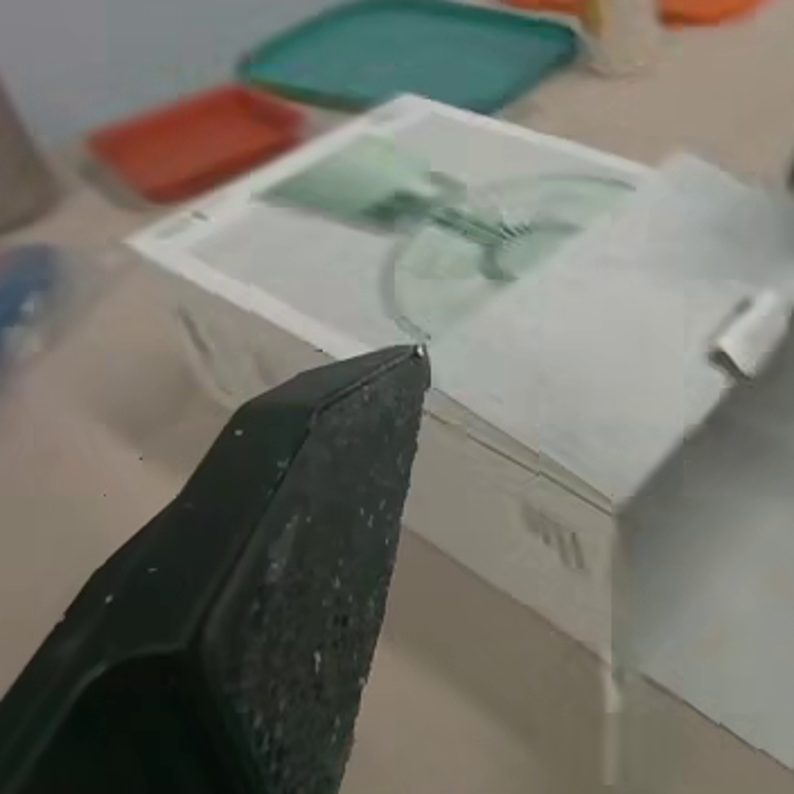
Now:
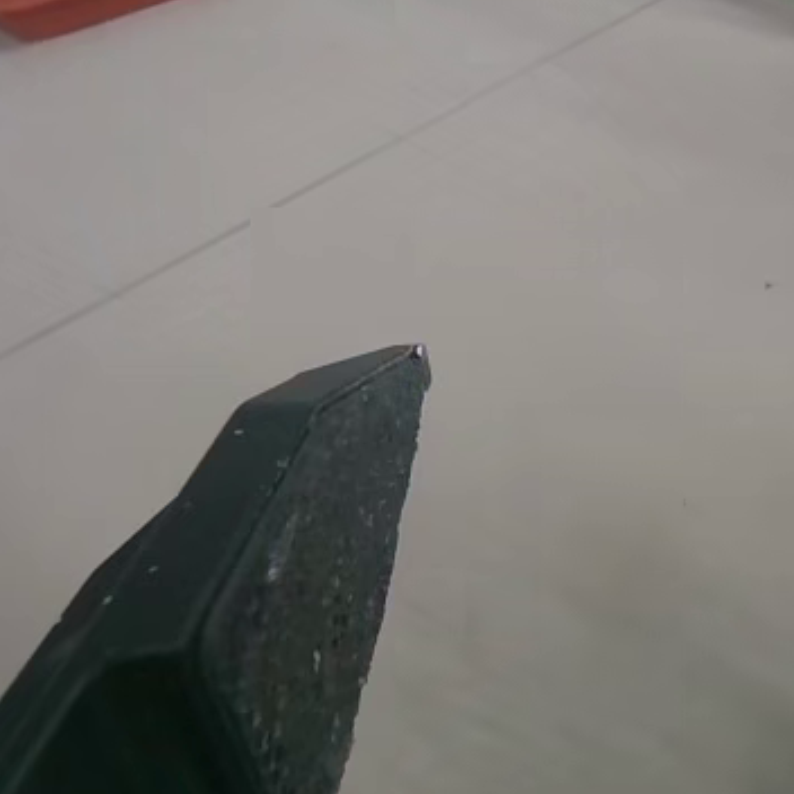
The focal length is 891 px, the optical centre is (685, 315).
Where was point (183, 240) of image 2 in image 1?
hidden
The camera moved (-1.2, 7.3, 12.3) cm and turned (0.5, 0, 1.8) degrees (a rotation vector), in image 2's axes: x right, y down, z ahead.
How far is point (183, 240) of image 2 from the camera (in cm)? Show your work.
Same point in image 1: hidden, so can't triangulate
Estimated depth ~ 24.9 cm
